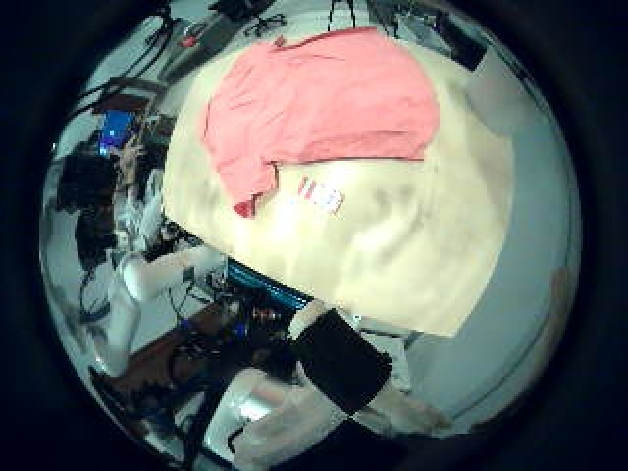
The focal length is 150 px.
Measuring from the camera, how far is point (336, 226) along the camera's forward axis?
297mm

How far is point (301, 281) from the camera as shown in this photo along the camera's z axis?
344 mm

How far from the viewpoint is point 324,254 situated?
31.4cm

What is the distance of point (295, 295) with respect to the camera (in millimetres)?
412

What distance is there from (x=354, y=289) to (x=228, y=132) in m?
0.51

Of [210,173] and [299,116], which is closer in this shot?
[299,116]

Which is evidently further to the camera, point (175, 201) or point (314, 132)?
point (175, 201)

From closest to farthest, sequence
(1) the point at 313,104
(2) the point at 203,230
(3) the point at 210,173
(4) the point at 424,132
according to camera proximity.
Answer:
(4) the point at 424,132
(1) the point at 313,104
(3) the point at 210,173
(2) the point at 203,230

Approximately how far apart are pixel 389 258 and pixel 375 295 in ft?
0.30

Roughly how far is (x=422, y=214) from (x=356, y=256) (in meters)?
0.16

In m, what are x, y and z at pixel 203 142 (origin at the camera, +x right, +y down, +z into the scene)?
(-0.327, -0.275, 0.346)

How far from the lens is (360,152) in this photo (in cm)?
25.3

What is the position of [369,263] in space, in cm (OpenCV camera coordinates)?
(12.4, 6.6, 28.8)

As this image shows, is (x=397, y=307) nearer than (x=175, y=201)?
Yes

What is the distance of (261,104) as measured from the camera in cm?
27.7

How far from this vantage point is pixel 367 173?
0.26m

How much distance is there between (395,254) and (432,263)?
88mm

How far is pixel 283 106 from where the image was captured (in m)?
0.28

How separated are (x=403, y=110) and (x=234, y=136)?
40.8 cm

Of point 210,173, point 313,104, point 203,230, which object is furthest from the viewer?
point 203,230

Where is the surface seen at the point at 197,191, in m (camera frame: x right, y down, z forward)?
(-0.378, -0.136, 0.412)

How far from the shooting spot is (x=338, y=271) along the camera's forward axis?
311 mm

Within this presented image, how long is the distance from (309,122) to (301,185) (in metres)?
0.14
